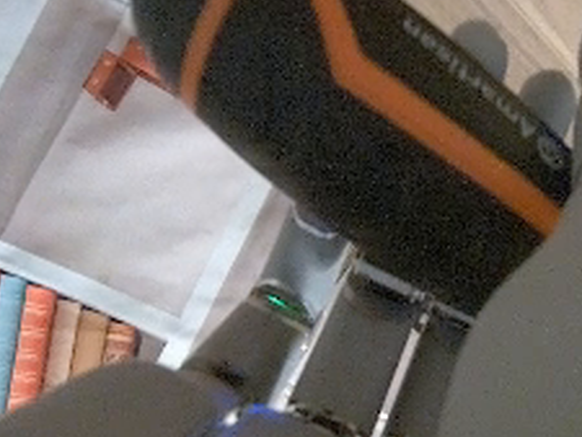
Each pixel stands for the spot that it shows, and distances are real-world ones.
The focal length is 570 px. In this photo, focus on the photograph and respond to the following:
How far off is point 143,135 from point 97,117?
0.03 meters

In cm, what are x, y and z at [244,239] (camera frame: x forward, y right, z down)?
(52.1, -3.6, 1.9)

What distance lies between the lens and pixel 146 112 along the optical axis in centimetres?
50.0

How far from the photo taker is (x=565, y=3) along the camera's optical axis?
0.703 ft

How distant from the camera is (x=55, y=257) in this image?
0.48m

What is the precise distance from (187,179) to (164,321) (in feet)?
0.36

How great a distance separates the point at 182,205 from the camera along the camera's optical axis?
50.7cm

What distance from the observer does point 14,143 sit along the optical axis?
0.48 meters

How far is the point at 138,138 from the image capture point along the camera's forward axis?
0.50 m

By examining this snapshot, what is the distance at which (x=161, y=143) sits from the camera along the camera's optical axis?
0.50 m

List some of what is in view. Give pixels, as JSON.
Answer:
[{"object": "black-and-orange-handled screwdriver", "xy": [355, 68]}]

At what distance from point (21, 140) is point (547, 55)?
380 millimetres

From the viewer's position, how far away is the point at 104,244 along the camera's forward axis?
493mm

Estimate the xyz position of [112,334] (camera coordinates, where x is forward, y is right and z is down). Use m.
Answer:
(0.494, -0.137, 0.089)
